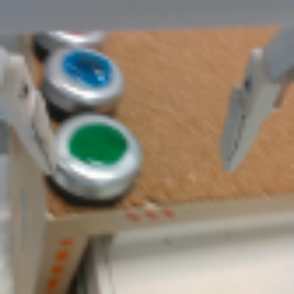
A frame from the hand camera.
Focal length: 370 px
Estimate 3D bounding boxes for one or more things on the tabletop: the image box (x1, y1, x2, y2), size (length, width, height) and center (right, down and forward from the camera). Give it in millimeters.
round silver button: [52, 116, 144, 203]; [62, 60, 37]; [-39, 12, 279] mm
round silver button: [42, 49, 122, 112]; [64, 56, 42]; [-56, -49, 321] mm

